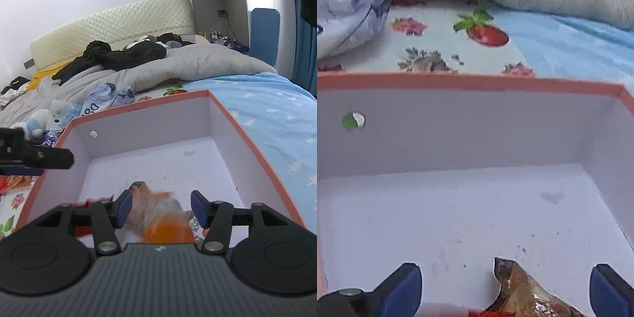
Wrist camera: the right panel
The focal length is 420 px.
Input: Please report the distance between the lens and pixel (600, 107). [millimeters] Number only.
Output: 426
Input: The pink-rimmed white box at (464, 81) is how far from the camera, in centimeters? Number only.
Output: 35.4
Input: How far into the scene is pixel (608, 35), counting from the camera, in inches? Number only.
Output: 29.7
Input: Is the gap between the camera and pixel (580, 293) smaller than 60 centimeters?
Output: yes
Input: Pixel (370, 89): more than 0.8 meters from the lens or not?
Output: no
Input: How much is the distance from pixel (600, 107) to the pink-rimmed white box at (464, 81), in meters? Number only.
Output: 0.160
